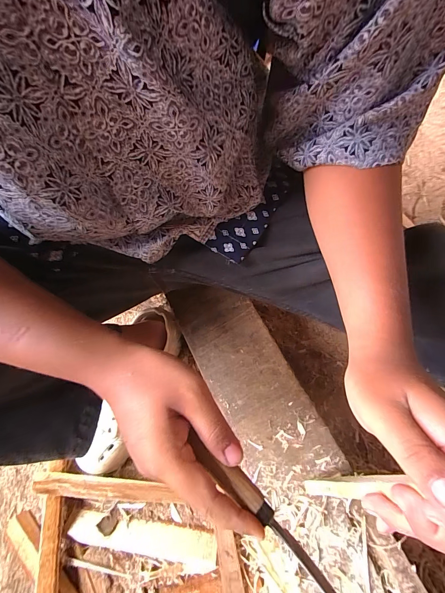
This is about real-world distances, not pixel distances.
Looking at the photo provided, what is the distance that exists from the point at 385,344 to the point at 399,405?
54 millimetres

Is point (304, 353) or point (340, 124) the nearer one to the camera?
point (340, 124)

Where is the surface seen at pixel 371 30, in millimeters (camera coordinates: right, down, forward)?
(94, -168, 187)

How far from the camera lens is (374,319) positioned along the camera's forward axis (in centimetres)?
24.0

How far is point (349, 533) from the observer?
33.2cm

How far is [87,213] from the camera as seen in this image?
0.752 feet

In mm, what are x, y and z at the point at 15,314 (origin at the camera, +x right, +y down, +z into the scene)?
(-144, 12, 206)

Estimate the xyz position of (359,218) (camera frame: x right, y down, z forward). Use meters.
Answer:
(0.121, -0.069, 0.261)

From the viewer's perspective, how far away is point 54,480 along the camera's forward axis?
0.453m

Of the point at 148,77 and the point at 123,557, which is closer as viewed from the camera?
the point at 148,77

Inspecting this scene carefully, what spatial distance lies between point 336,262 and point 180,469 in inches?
8.43

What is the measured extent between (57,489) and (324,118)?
59.8 centimetres

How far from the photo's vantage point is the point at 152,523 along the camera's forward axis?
1.488ft

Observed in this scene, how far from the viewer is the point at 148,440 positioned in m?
0.205

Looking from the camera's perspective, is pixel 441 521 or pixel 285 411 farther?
pixel 285 411

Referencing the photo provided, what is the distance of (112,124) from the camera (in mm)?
202

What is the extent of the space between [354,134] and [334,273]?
0.121 meters

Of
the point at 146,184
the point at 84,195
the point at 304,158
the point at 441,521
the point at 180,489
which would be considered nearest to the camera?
the point at 441,521

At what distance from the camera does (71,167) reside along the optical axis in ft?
0.682

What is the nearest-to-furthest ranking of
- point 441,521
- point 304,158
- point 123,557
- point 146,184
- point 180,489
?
point 441,521 < point 180,489 < point 146,184 < point 304,158 < point 123,557

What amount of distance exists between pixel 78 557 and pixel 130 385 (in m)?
0.413

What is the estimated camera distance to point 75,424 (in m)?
0.363

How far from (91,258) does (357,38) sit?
0.950 feet
